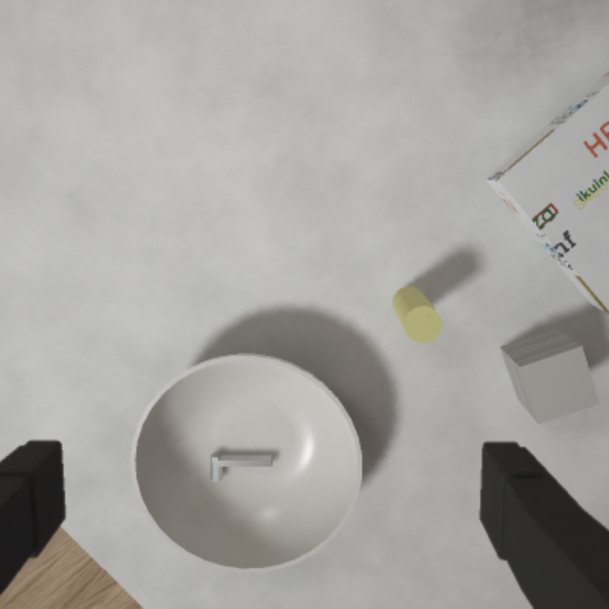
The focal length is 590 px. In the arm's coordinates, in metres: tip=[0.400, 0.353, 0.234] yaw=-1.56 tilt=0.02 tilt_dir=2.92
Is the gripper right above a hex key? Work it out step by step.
Hex key: pixel (235, 461)
Spot straight below the gripper: (301, 271)
Error right in the picture ≈ -0.046 m
Error up in the picture ≈ -0.133 m
Picture right, in the arm's axes = (cos(yaw), sin(yaw)) = (cos(-1.56), sin(-1.56)) = (0.011, -1.000)
Picture up, in the arm's axes = (-sin(yaw), cos(yaw)) = (1.000, 0.011)
Move = error right · picture right + error up · picture up = -0.046 · (0.011, -1.000) + (-0.133) · (1.000, 0.011) = (-0.134, 0.045) m
New position = tip + move = (0.400, 0.353) + (-0.134, 0.045) = (0.266, 0.398) m
Distance to move = √((-0.134)² + 0.045²) = 0.141 m
Lined up (within 0.02 m)? 0.141 ≥ 0.02, so no
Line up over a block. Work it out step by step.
Block: pixel (550, 374)
Spot straight below the gripper: (301, 271)
Error right in the picture ≈ 0.158 m
Error up in the picture ≈ -0.059 m
Picture right, in the arm's axes = (cos(yaw), sin(yaw)) = (cos(-1.56), sin(-1.56)) = (0.011, -1.000)
Picture up, in the arm's axes = (-sin(yaw), cos(yaw)) = (1.000, 0.011)
Move = error right · picture right + error up · picture up = 0.158 · (0.011, -1.000) + (-0.059) · (1.000, 0.011) = (-0.057, -0.159) m
New position = tip + move = (0.400, 0.353) + (-0.057, -0.159) = (0.343, 0.194) m
Distance to move = √((-0.057)² + (-0.159)²) = 0.169 m
Lined up before the move (within 0.02 m)? 0.169 ≥ 0.02, so no
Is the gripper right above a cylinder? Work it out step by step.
Cylinder: pixel (417, 314)
Spot straight below the gripper: (301, 271)
Error right in the picture ≈ 0.071 m
Error up in the picture ≈ -0.015 m
Picture right, in the arm's axes = (cos(yaw), sin(yaw)) = (cos(-1.56), sin(-1.56)) = (0.011, -1.000)
Picture up, in the arm's axes = (-sin(yaw), cos(yaw)) = (1.000, 0.011)
Move = error right · picture right + error up · picture up = 0.071 · (0.011, -1.000) + (-0.015) · (1.000, 0.011) = (-0.014, -0.071) m
New position = tip + move = (0.400, 0.353) + (-0.014, -0.071) = (0.386, 0.282) m
Distance to move = √((-0.014)² + (-0.071)²) = 0.072 m
Lined up (within 0.02 m)? 0.072 ≥ 0.02, so no
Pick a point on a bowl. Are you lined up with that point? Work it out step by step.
Bowl: pixel (247, 499)
Spot straight below the gripper: (301, 271)
Error right in the picture ≈ -0.039 m
Error up in the picture ≈ -0.165 m
Picture right, in the arm's axes = (cos(yaw), sin(yaw)) = (cos(-1.56), sin(-1.56)) = (0.011, -1.000)
Picture up, in the arm's axes = (-sin(yaw), cos(yaw)) = (1.000, 0.011)
Move = error right · picture right + error up · picture up = -0.039 · (0.011, -1.000) + (-0.165) · (1.000, 0.011) = (-0.165, 0.037) m
New position = tip + move = (0.400, 0.353) + (-0.165, 0.037) = (0.235, 0.390) m
Distance to move = √((-0.165)² + 0.037²) = 0.169 m
Lined up (within 0.02 m)? 0.169 ≥ 0.02, so no
